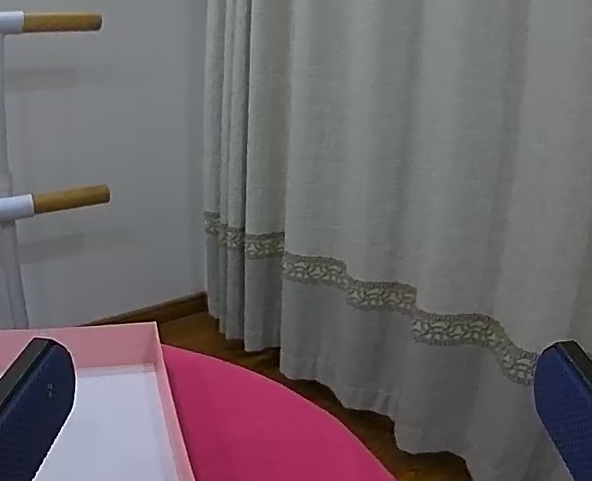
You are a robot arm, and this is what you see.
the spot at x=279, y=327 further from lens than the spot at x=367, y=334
yes
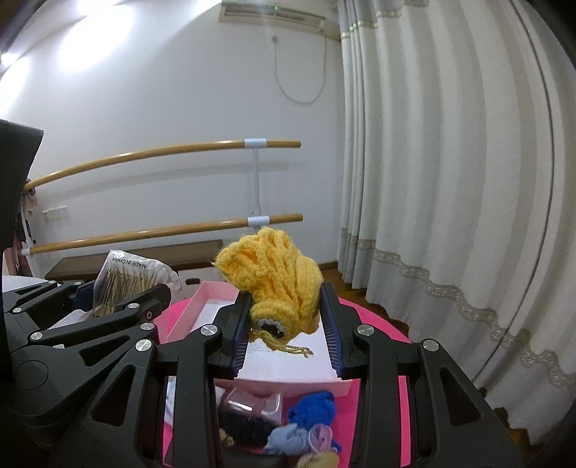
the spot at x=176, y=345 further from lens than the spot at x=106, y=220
no
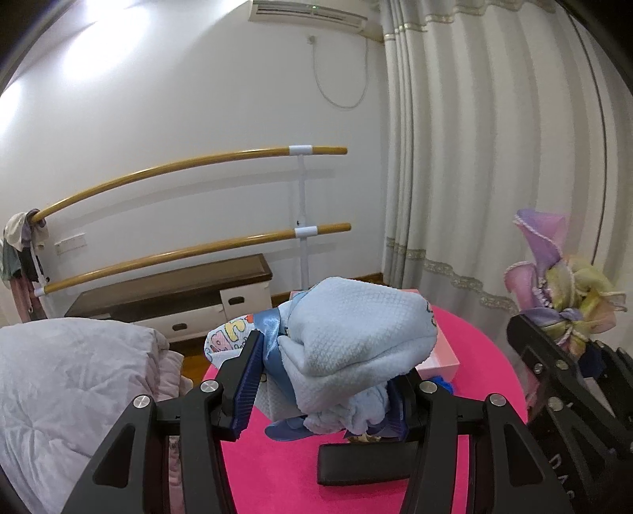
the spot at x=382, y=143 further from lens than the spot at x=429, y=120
yes
